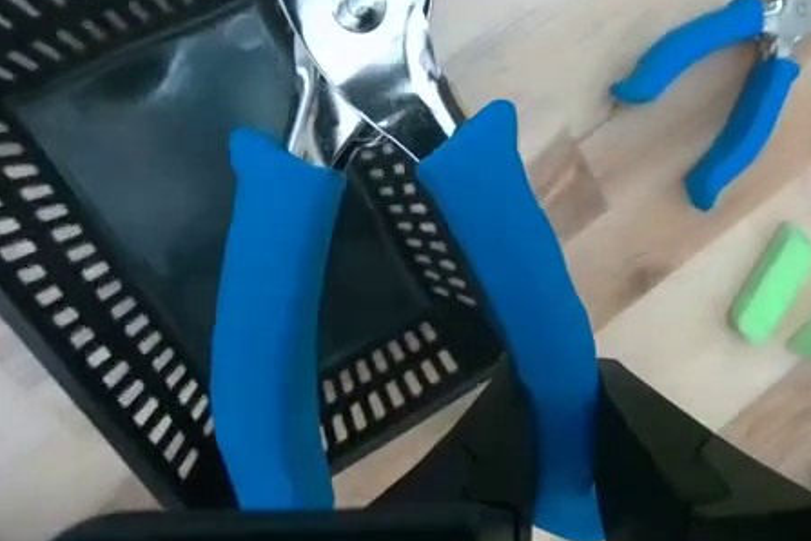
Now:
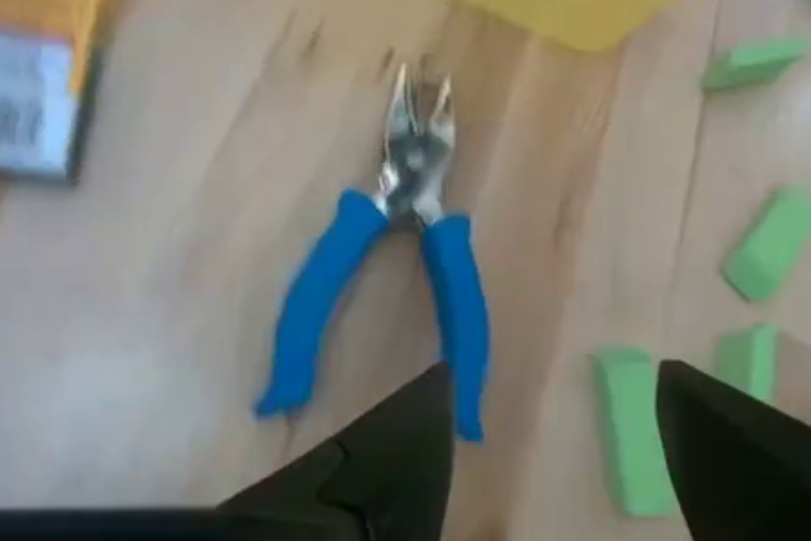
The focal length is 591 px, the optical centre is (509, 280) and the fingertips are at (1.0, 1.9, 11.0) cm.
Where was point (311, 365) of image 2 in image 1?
[661, 88]
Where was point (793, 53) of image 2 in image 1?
out of view
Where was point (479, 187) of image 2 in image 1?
out of view
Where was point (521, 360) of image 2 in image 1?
[746, 190]
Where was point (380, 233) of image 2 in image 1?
[751, 38]
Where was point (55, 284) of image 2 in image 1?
out of view
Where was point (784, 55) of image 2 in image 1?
out of view
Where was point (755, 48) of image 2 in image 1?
out of view
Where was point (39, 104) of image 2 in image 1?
out of view
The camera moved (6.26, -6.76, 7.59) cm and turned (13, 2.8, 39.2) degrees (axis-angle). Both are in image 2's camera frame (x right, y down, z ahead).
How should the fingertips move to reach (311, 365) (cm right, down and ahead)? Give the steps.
In image 1: (661, 88)
Lens distortion: small
Corrected for the turn = (661, 88) rotated by (-13, -2.8, -39.2) degrees = (522, 180)
Disparity in x = 522 - 311 = 211 px
Pixels from centre = 522 - 509 = 13 px
Depth = (focal length * move right - pixels from centre * move ahead) / disparity = (591 * 6.26 - 13 * 7.59) / 211 = (3699.66 - 98.67) / 211 = 3600.99 / 211 = 17.1 cm
Right of the camera = (x - centre x) * depth / focal length = (311 - 509) * 17.1 / 591 = -5.7 cm
Down from the camera = (y - centre y) * depth / focal length = (365 - 280) * 17.1 / 591 = 2.5 cm
From the fingertips = (right, down, depth) - fingertips = (-5.7, 2.5, 17.1) - (1.0, 1.9, 11.0) = (-6.7, 0.6, 6.1) cm
Would closing now pinch that exact spot? no
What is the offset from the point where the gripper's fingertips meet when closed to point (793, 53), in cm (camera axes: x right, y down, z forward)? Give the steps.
In image 1: out of view, so can't triangulate
Depth: about 27.9 cm
Right of the camera: about 13.6 cm
Down from the camera: about -10.8 cm
From the fingertips = (right, down, depth) - fingertips = (13.6, -10.8, 27.9) - (1.0, 1.9, 11.0) = (12.6, -12.7, 16.9) cm
Would closing now pinch that exact spot? no
